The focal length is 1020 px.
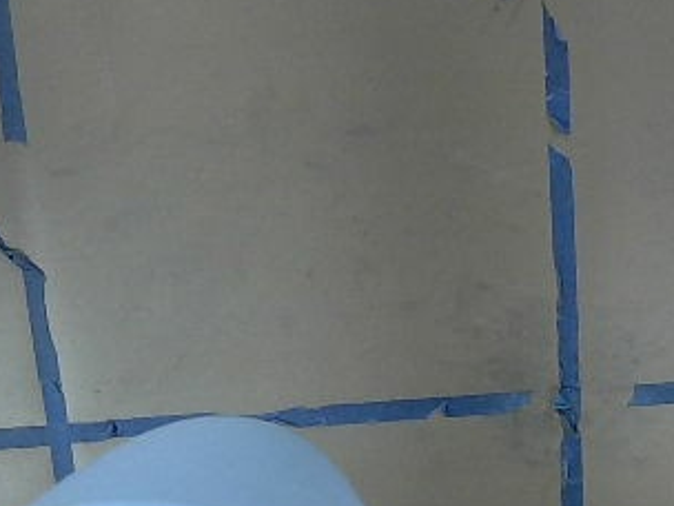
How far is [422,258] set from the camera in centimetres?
45.6

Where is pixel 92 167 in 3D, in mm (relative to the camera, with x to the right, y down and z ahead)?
(-108, -37, 457)

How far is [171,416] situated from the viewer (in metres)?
0.468

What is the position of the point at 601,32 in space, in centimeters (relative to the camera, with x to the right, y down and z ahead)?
(11.2, -9.2, 44.2)

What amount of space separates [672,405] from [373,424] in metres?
0.136

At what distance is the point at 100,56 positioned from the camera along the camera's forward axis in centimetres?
45.1

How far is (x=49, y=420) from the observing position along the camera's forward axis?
1.547 feet

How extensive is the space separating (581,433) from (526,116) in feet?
0.475

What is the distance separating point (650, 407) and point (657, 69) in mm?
148

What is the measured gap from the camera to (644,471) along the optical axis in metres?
0.464

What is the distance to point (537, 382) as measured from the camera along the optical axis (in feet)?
1.511

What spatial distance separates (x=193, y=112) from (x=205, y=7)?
0.044m

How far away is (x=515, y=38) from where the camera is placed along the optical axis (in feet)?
1.455

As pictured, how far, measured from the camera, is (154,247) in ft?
1.509

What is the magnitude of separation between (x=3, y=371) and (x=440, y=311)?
0.663 ft

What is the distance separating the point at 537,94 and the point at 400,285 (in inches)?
3.96

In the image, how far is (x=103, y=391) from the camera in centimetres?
46.8

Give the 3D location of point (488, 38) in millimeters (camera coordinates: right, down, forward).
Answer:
(64, -90, 444)
